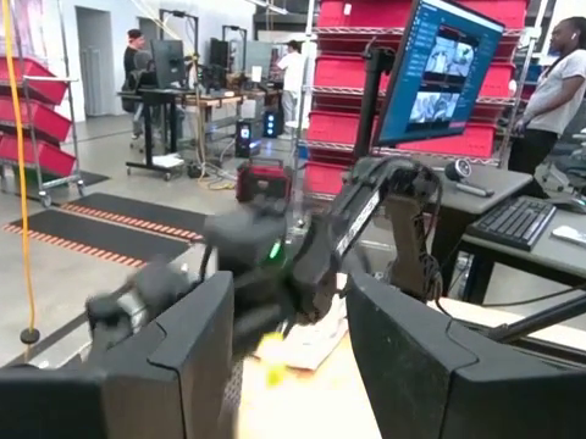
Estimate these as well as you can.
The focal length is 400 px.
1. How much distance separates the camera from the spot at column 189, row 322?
0.072 metres.
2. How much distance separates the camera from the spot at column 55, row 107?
3.138 metres.
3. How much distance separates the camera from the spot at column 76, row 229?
2.810 metres.
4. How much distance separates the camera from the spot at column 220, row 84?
5.041 metres.
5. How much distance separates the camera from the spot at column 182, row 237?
2.882 metres.
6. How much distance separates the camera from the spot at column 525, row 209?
1.082 metres.
